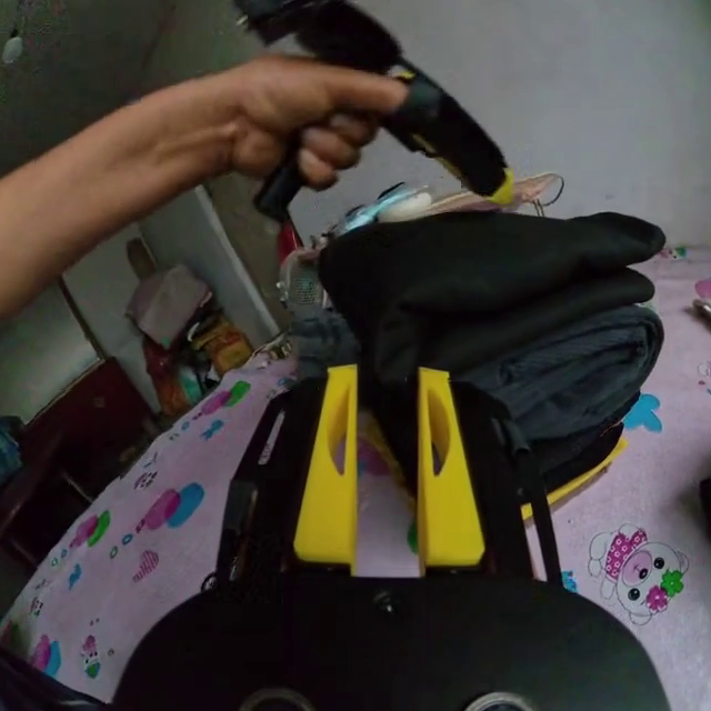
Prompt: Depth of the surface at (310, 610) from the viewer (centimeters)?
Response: Approx. 4.3 centimeters.

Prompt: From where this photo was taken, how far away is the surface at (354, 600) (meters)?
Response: Approx. 0.044 meters.

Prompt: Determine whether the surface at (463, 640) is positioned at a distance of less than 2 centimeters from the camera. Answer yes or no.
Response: No.

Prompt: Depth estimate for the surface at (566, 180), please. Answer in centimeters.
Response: Approx. 76.6 centimeters.

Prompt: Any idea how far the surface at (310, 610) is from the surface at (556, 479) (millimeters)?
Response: Approx. 221 millimeters.

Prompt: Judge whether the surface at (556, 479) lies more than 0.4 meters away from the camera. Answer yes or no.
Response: No.

